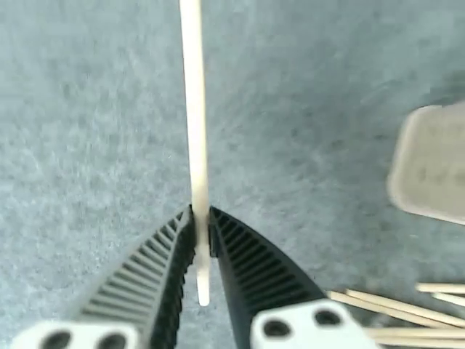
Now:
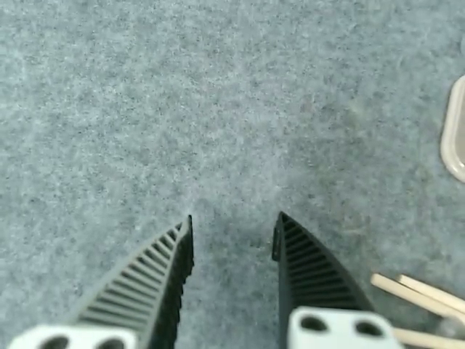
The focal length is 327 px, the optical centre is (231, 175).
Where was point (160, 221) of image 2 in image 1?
hidden
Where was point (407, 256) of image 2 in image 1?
[355, 273]
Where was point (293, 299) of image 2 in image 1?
on the gripper
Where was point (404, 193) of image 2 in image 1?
[355, 226]
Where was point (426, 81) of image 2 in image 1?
[379, 119]
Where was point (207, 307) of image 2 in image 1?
[215, 326]
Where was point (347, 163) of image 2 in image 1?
[310, 206]
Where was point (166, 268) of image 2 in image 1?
on the gripper
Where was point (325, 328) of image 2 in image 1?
on the gripper
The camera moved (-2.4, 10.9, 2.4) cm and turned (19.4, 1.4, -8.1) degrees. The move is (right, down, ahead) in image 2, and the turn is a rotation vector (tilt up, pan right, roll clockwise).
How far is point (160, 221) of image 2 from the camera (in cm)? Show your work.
Match in image 1: hidden, so can't triangulate
Depth by eye ≈ 16.9 cm
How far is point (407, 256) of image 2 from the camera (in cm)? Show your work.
Match in image 1: (355, 273)
Lens distortion: small
With the camera's turn undone = (355, 273) rotated by (-19.4, -1.4, 8.1) degrees = (343, 432)
Parallax in y = 432 − 256 = 176 px
Pixels from centre = 432 − 175 = 257 px
Depth = (focal length × move down − pixels from centre × move ahead) ÷ parallax = (327 × 10.9 − 257 × 2.4) ÷ 176 = (3564.3 − 616.8) ÷ 176 = 2947.5 ÷ 176 = 16.7 cm
